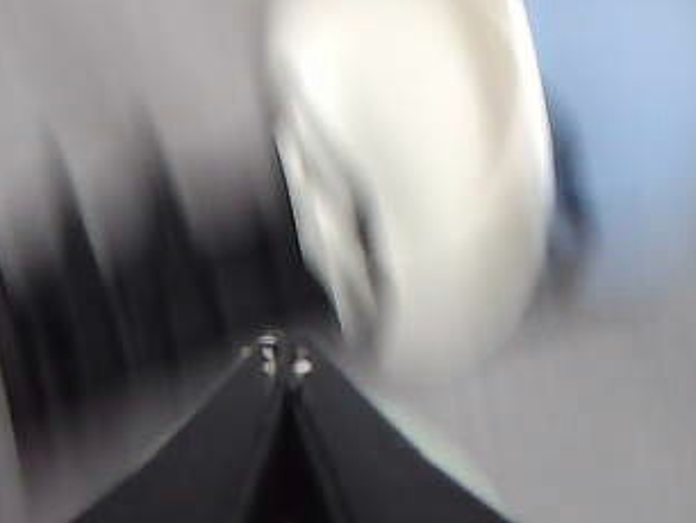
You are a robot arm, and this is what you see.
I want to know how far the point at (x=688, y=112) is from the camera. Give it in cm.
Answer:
~58.8cm
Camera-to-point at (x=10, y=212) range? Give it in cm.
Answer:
~59.9cm
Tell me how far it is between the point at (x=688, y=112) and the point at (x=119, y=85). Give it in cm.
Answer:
~35.7cm
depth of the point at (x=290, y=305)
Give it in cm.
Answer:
~57.8cm
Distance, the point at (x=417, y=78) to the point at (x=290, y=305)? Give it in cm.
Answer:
~14.4cm
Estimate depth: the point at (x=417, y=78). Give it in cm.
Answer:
~55.3cm
